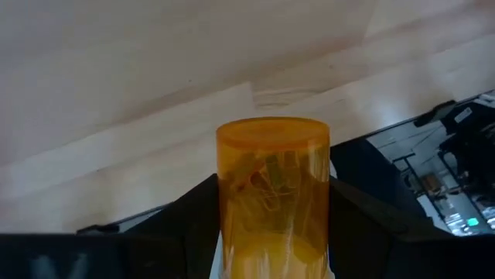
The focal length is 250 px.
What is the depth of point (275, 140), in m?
0.08
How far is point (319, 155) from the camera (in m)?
0.08
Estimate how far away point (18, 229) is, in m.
0.27
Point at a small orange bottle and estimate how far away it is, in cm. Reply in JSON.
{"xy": [272, 148], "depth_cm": 7.6}
